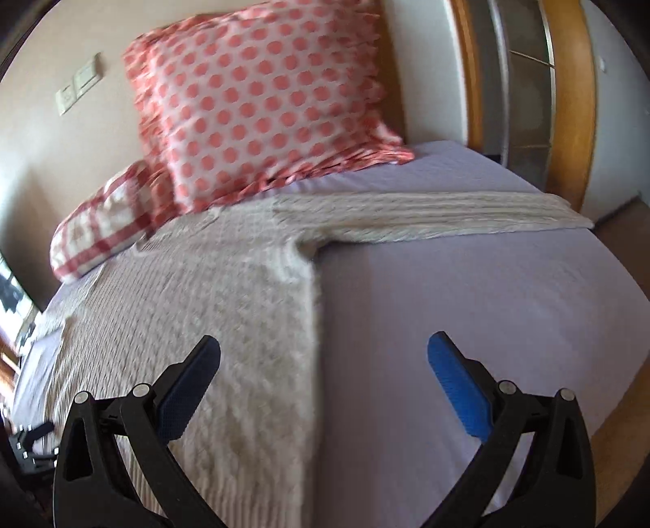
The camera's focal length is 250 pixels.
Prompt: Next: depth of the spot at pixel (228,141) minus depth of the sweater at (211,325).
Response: 16.0 centimeters

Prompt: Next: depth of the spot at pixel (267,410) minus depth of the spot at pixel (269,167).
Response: -28.2 centimeters

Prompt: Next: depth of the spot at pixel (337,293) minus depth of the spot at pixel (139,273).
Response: -10.3 centimeters

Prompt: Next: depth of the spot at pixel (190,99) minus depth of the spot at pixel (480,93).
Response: -14.0 centimeters

